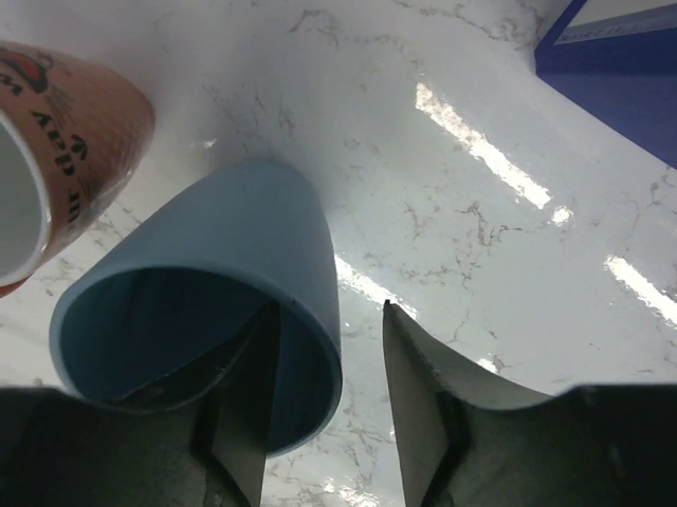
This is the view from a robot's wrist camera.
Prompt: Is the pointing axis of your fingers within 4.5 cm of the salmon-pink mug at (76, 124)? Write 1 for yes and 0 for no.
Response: 0

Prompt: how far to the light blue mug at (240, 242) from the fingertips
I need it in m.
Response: 0.052

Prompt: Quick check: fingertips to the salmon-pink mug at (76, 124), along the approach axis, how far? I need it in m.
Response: 0.027

